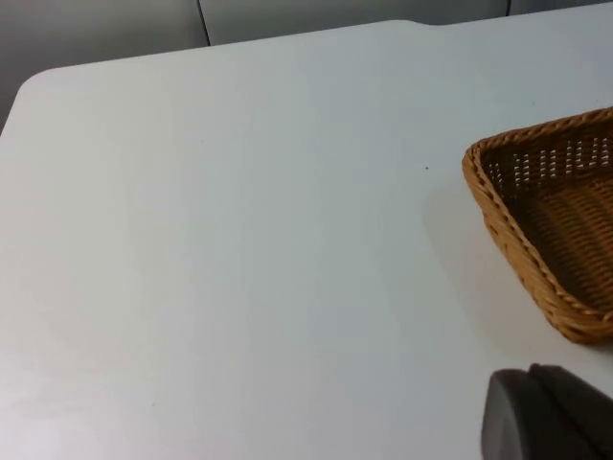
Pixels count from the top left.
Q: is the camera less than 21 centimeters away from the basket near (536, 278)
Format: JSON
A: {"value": false}
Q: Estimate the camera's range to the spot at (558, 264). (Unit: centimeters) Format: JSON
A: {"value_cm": 46.4}
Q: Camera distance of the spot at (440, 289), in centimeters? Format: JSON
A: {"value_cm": 46.7}
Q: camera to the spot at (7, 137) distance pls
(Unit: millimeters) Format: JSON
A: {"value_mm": 675}
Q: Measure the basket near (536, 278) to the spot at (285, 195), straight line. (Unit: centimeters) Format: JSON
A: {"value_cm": 25.0}
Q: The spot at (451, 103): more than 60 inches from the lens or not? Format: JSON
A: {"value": false}
